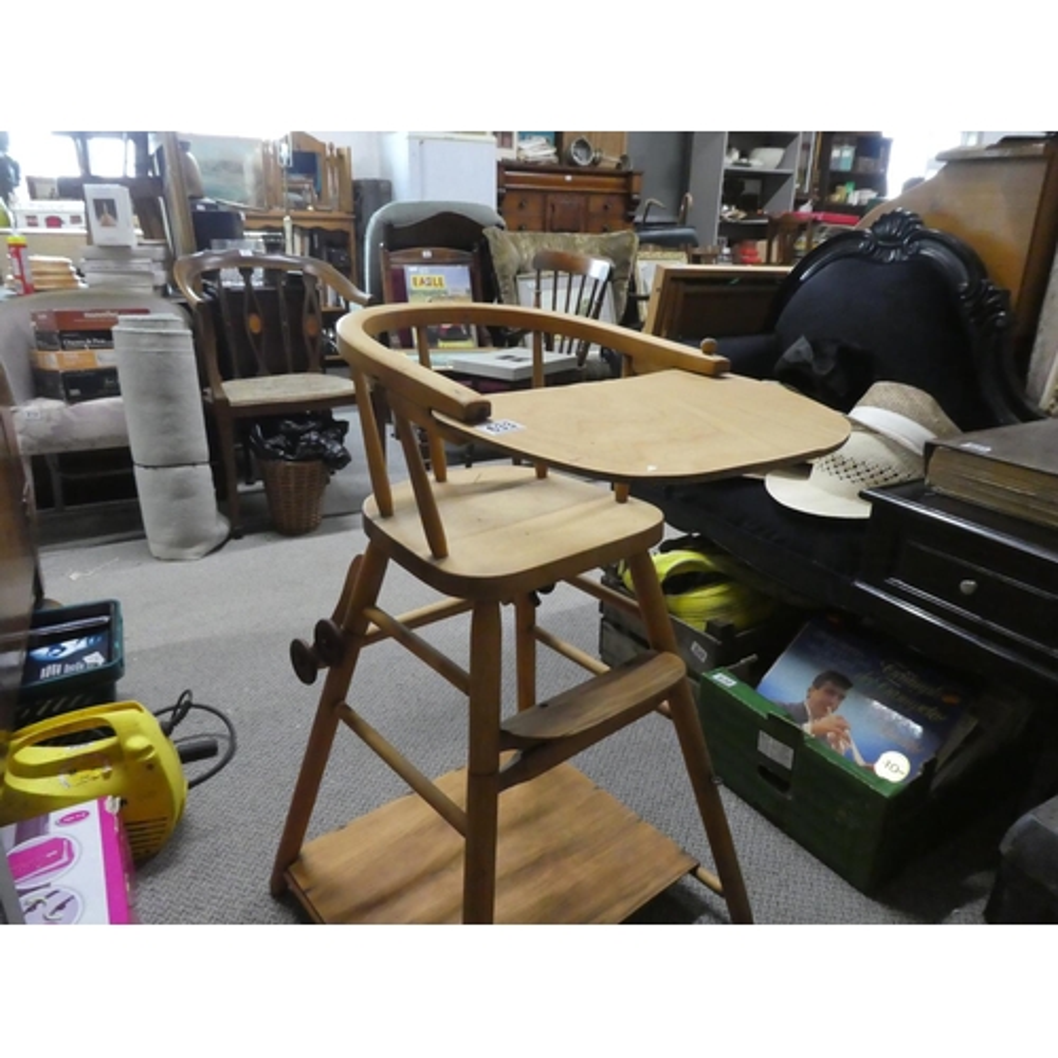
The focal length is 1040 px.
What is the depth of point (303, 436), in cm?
278.0
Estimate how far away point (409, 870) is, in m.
1.538
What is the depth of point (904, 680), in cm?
167.4
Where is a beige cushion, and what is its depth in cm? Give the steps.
Pixel: (530, 242)
Edges: (489, 252), (633, 259)
Size in the image = √((633 - 489)² + (259 - 252)²) = 144 px
Real size ≈ 47.7 cm
Depth = focal length × real size / size in the image = 1040 × 47.7 / 144 = 344.5 cm
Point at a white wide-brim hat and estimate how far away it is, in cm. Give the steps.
Pixel: (866, 453)
Edges: (786, 506), (936, 403)
Size in the image = √((936 - 786)² + (506 - 403)²) = 182 px
Real size ≈ 31.2 cm
Depth = focal length × real size / size in the image = 1040 × 31.2 / 182 = 178.3 cm
